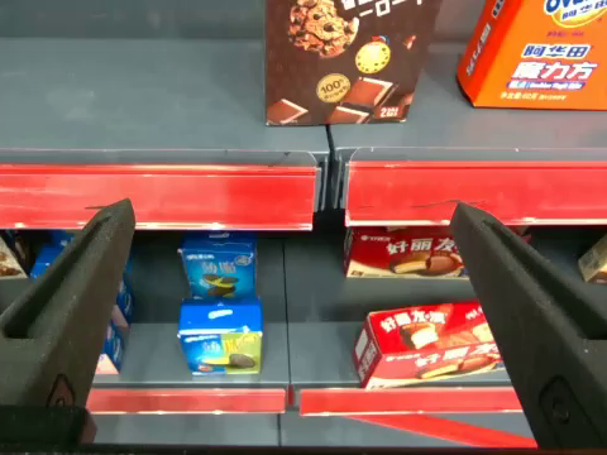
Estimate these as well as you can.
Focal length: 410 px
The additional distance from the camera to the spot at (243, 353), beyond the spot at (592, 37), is 0.240m.
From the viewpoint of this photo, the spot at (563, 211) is 0.258m away.
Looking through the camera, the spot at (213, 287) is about 0.540m away.
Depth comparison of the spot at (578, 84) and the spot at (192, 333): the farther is the spot at (192, 333).
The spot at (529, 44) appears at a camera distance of 0.241m.
